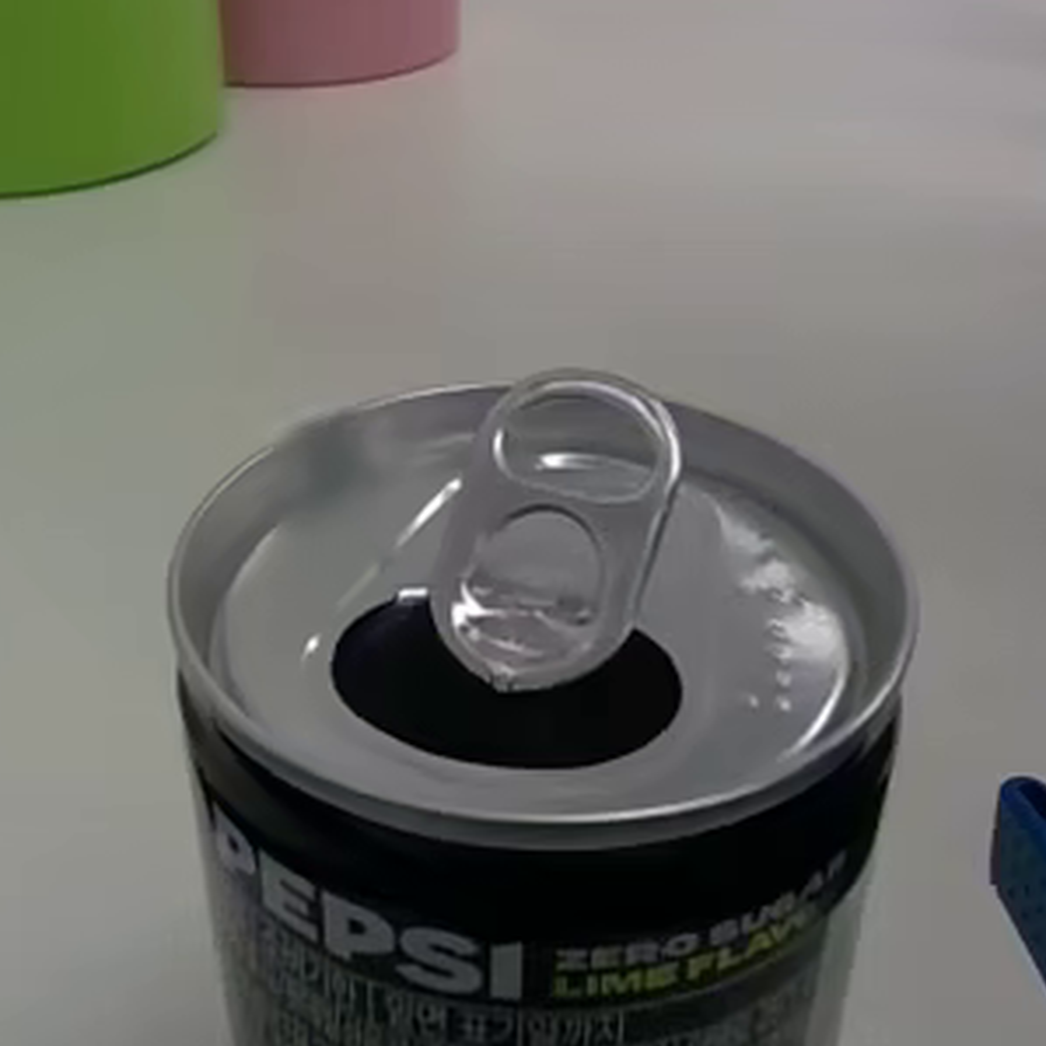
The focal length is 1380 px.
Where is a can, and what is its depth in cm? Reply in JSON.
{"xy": [540, 830], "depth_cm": 7.9}
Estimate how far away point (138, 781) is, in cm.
22.2
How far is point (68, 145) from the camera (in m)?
0.450
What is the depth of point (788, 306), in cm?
38.1
